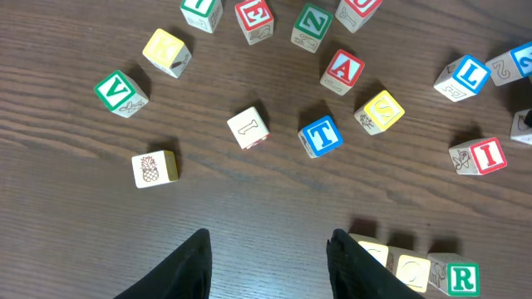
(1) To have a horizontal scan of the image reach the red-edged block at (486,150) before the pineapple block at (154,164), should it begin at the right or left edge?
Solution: right
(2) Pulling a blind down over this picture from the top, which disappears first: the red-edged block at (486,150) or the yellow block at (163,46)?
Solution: the yellow block
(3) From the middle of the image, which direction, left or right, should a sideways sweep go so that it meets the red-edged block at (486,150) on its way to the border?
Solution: right
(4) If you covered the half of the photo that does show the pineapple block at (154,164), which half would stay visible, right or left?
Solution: right
